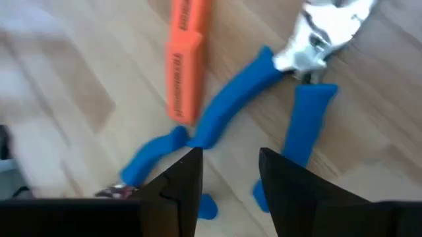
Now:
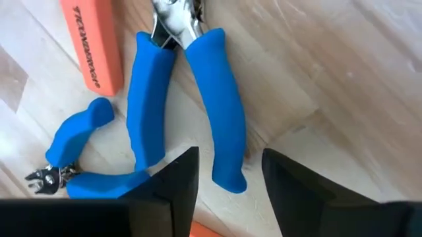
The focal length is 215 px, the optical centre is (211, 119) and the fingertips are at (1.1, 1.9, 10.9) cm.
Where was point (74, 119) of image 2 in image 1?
[155, 142]
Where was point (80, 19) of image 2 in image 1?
[177, 62]
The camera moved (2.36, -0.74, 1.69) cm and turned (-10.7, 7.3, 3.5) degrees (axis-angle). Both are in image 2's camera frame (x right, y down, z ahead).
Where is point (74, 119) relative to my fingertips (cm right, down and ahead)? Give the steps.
Match in image 1: (155, 142)
Lens distortion: small
Corrected for the turn = (155, 142) rotated by (10.7, -7.3, -3.5) degrees = (125, 106)
Parallax in x = 125 - 74 = 51 px
Pixels from centre = 125 - 211 = -86 px
Depth = (focal length * move right - pixels from centre * move ahead) / parallax = (215 * 2.36 - (-86) * 1.69) / 51 = (507.4 - (-145.34)) / 51 = 652.74 / 51 = 12.8 cm
Right of the camera = (x - centre x) * depth / focal length = (74 - 211) * 12.8 / 215 = -8.2 cm
Down from the camera = (y - centre y) * depth / focal length = (119 - 119) * 12.8 / 215 = 0.0 cm
Offset = (right, down, depth) - fingertips = (-8.2, 0.0, 12.8) - (1.1, 1.9, 10.9) = (-9.3, -1.9, 1.9) cm
Is that point where the fingertips would close? no
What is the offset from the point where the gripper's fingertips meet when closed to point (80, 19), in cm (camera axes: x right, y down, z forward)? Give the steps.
Match in image 1: (177, 62)
Lens distortion: small
Corrected for the turn = (177, 62) rotated by (10.7, -7.3, -3.5) degrees = (139, 17)
Parallax in x = 139 - 80 = 59 px
Pixels from centre = 139 - 211 = -72 px
Depth = (focal length * move right - pixels from centre * move ahead) / parallax = (215 * 2.36 - (-72) * 1.69) / 59 = (507.4 - (-121.68)) / 59 = 629.08 / 59 = 10.7 cm
Right of the camera = (x - centre x) * depth / focal length = (80 - 211) * 10.7 / 215 = -6.5 cm
Down from the camera = (y - centre y) * depth / focal length = (19 - 119) * 10.7 / 215 = -5.0 cm
Offset = (right, down, depth) - fingertips = (-6.5, -5.0, 10.7) - (1.1, 1.9, 10.9) = (-7.6, -6.9, -0.2) cm
Is that point where the fingertips would close? no
